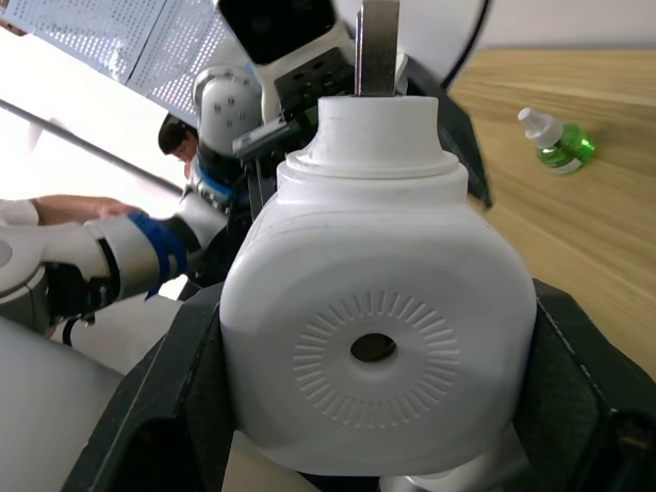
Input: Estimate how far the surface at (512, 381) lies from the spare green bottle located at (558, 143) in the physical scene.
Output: About 37.0 centimetres apart.
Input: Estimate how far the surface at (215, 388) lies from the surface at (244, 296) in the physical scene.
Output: About 1.8 centimetres apart.
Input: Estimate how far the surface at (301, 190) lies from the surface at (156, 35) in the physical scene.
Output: About 131.7 centimetres apart.
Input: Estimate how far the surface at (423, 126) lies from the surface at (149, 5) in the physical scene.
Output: About 132.5 centimetres apart.
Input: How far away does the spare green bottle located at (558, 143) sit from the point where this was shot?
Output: It's roughly 37.7 centimetres from the lens.
